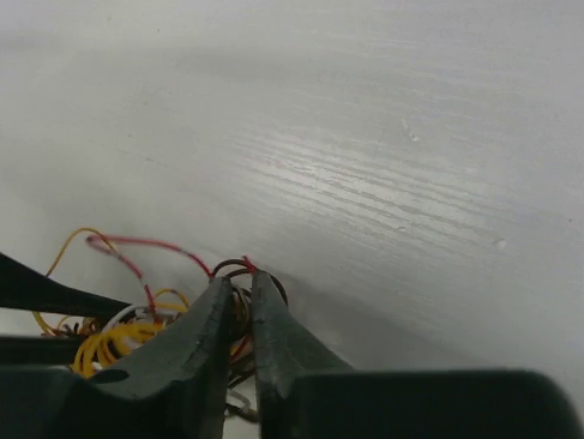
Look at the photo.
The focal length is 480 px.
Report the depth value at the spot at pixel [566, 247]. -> Around 134 mm.
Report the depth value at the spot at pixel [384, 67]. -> Around 166 mm.
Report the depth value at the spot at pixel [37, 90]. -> Around 270 mm.
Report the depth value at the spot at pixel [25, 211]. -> Around 263 mm.
